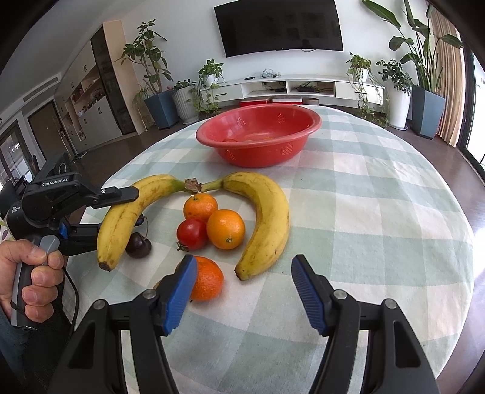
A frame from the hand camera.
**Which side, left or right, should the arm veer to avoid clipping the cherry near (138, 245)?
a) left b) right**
b

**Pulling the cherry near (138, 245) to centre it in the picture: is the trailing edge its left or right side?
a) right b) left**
b

